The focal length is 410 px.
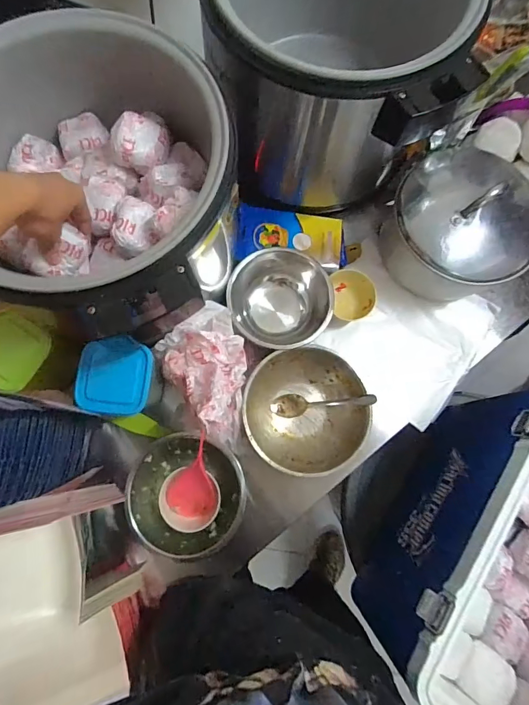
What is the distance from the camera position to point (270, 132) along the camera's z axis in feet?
2.018

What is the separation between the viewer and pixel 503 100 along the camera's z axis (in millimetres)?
713

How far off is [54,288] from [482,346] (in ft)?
2.273

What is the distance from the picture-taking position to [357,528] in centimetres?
90.7

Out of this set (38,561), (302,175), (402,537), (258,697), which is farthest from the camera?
(402,537)

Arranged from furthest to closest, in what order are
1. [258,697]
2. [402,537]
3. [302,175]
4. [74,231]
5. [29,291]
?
[402,537]
[302,175]
[74,231]
[29,291]
[258,697]

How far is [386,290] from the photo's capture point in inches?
29.64

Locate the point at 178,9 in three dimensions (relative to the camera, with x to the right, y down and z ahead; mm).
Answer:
(-185, -742, 820)

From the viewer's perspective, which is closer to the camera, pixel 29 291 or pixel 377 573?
pixel 29 291

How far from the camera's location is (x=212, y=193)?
0.425 metres

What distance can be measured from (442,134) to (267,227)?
305 millimetres

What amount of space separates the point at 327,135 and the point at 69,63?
1.261 feet

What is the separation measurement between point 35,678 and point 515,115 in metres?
1.113

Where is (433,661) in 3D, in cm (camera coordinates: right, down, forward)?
(20.9, 38.2, 55.4)

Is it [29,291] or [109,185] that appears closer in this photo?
[29,291]

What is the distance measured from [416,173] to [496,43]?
389 millimetres

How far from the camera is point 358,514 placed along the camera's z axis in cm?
91.1

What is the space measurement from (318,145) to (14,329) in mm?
542

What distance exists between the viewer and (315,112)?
0.589m

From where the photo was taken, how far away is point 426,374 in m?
0.726

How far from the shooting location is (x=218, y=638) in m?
0.519

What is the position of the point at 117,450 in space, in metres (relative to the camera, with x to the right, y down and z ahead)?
(-0.250, 0.163, 0.694)

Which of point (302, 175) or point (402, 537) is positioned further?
point (402, 537)
